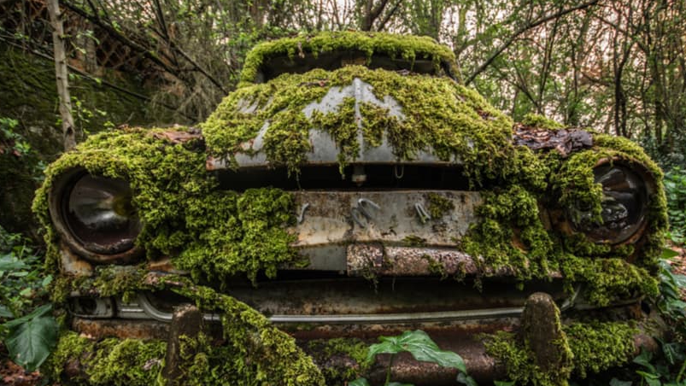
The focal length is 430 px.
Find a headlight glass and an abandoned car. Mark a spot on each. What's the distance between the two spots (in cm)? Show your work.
Headlight glass: pixel (101, 214), depth ≈ 102.5 cm
Abandoned car: pixel (347, 233), depth ≈ 98.7 cm
Offset in the image plane ≈ 59.0 cm
Depth offset = 102.5 - 98.7 = 3.8 cm
Straight-line distance = sqrt(offset in the image plane^2 + depth offset^2) = sqrt(59.0^2 + 3.8^2) = 59.1 cm
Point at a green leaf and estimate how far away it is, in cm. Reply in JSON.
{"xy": [417, 349], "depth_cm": 81.6}
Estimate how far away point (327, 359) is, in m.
0.899
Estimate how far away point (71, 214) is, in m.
1.012
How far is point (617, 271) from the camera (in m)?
1.041
